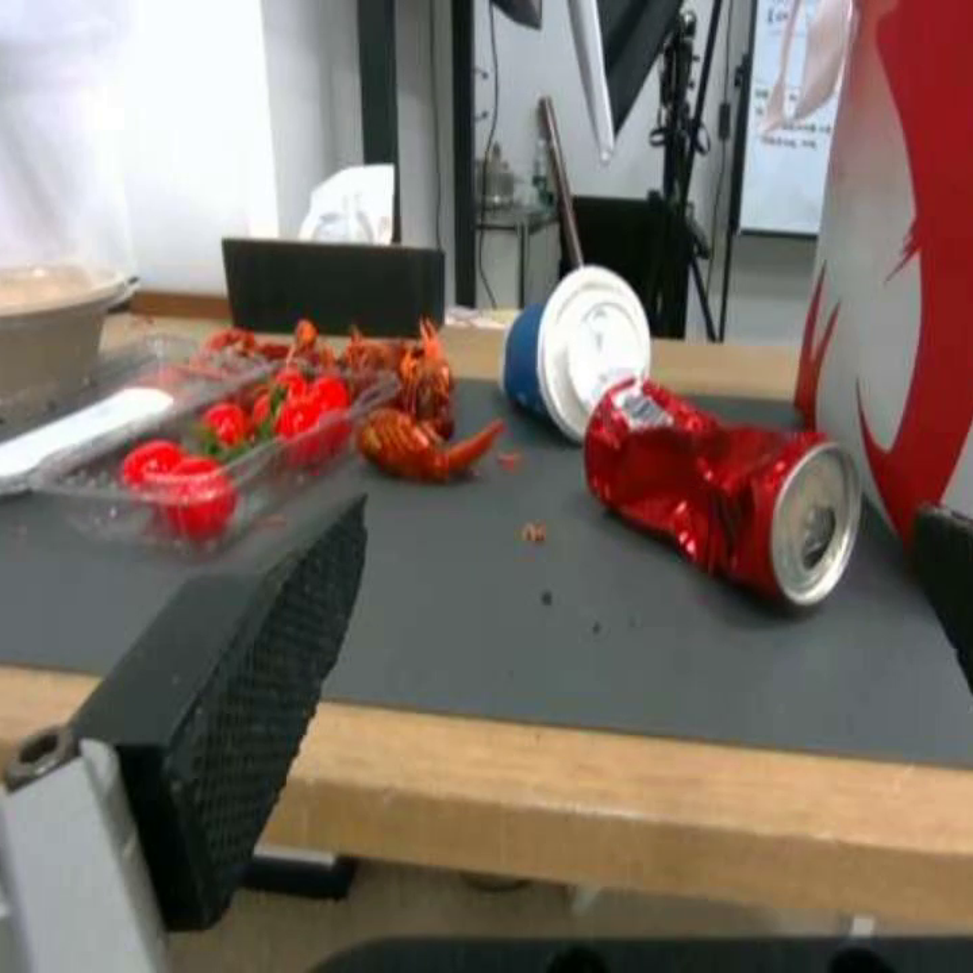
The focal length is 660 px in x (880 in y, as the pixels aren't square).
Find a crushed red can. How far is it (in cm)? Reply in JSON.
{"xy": [761, 504], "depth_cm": 27.2}
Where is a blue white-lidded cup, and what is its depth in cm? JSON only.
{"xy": [580, 342], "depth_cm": 45.8}
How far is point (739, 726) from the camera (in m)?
0.226
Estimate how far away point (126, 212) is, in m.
0.841
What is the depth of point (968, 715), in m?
0.236
